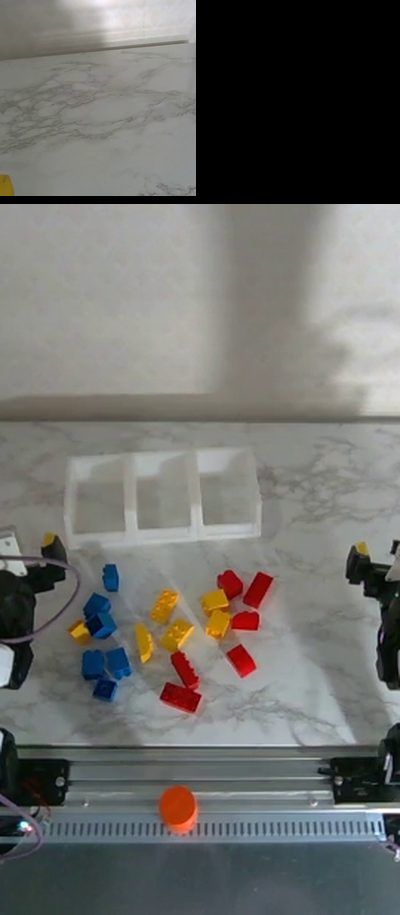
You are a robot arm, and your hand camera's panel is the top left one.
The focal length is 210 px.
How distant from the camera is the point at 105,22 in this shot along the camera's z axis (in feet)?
1.492

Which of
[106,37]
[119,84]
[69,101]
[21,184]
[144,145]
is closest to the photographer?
[21,184]

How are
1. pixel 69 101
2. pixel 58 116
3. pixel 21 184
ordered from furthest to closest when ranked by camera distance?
pixel 69 101 → pixel 58 116 → pixel 21 184

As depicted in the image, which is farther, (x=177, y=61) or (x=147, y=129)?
(x=177, y=61)

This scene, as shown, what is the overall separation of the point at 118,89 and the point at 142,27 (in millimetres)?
213

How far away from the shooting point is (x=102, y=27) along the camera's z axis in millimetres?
461

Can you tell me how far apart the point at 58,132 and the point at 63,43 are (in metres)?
0.273

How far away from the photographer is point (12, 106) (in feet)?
1.035

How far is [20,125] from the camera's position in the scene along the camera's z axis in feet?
0.914

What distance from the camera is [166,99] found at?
0.295 m

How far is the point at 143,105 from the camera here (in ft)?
0.953

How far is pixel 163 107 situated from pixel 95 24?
0.863 ft

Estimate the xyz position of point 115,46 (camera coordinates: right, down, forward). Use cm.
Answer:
(4.2, -12.1, 48.8)

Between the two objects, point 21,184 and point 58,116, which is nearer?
point 21,184

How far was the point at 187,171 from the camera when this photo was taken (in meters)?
0.196

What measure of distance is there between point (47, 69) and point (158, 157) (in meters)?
0.281

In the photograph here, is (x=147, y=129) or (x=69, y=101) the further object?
(x=69, y=101)

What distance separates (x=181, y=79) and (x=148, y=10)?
19.6 centimetres

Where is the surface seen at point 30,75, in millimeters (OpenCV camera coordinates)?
(-123, -41, 393)

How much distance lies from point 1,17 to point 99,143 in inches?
13.69

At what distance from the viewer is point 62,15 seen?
1.439 feet

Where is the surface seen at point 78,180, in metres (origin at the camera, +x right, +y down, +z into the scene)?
(-0.019, 0.082, 0.201)

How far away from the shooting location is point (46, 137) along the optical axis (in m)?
0.256
